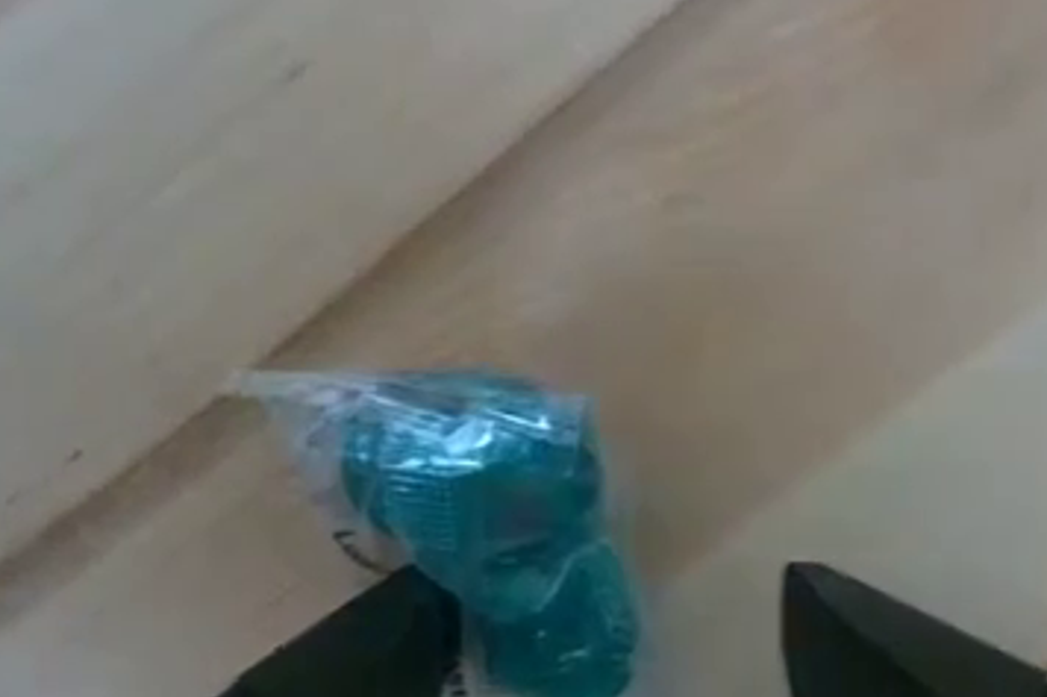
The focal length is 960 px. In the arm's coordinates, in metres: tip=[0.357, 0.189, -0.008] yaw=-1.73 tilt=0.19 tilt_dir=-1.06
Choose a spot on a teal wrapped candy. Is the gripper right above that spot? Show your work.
Teal wrapped candy: pixel (495, 533)
Going straight down, the gripper lands at: (614, 601)
Error right in the picture: about -0.015 m
Error up in the picture: about 0.014 m
Picture right, in the arm's axes = (cos(yaw), sin(yaw)) = (cos(-1.73), sin(-1.73)) = (-0.159, -0.987)
Picture up, in the arm's axes = (-sin(yaw), cos(yaw)) = (0.987, -0.159)
Move = error right * picture right + error up * picture up = -0.015 * (-0.159, -0.987) + 0.014 * (0.987, -0.159) = (0.016, 0.013) m
Target = tip + move = (0.357, 0.189) + (0.016, 0.013) = (0.373, 0.202) m
Length of the move = sqrt(0.016^2 + 0.013^2) = 0.021 m
Lined up (within 0.02 m)? 0.021 >= 0.02, so no
